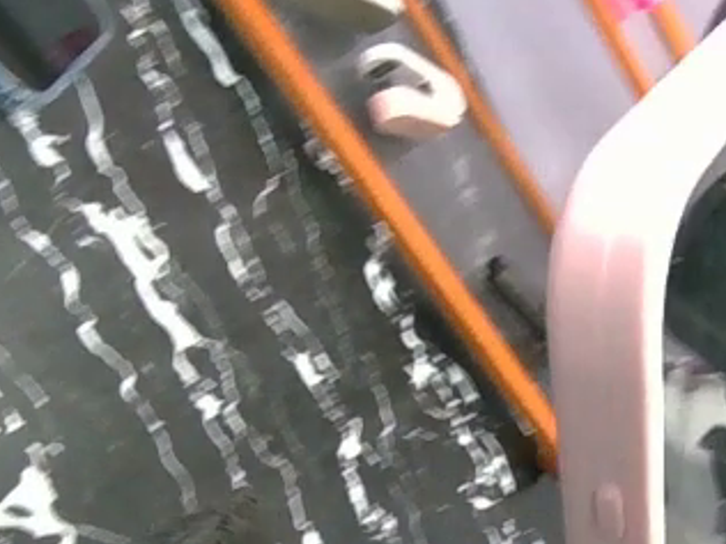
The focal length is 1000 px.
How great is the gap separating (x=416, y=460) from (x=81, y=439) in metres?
0.187

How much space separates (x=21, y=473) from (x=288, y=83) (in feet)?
0.789

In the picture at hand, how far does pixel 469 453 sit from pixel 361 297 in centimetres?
10.2

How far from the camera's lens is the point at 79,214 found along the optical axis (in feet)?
1.286

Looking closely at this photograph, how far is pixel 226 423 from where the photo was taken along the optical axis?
0.401 m

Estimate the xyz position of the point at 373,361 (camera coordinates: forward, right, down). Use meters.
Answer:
(0.497, 0.006, 0.044)

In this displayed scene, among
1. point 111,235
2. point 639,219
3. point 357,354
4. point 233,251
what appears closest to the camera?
point 639,219

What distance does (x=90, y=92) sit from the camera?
0.424 metres

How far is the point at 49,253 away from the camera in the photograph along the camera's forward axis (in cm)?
37.3

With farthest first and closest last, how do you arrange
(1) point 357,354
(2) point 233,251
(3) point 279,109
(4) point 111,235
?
(3) point 279,109 > (1) point 357,354 > (2) point 233,251 > (4) point 111,235

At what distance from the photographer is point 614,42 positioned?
1.569ft

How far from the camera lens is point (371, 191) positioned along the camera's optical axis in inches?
20.23

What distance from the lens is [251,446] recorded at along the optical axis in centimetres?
40.6

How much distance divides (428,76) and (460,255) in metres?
0.101

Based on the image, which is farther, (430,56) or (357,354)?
(430,56)

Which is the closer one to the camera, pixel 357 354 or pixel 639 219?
pixel 639 219

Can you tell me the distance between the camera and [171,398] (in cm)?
38.6

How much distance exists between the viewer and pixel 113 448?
356 mm

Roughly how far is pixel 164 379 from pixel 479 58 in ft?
1.456

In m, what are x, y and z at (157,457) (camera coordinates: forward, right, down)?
(0.369, -0.072, 0.067)

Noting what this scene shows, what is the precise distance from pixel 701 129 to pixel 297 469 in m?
0.339

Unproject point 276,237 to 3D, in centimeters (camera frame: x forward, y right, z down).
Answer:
(47.8, -3.7, -1.5)

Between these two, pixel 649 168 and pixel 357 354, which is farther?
pixel 357 354
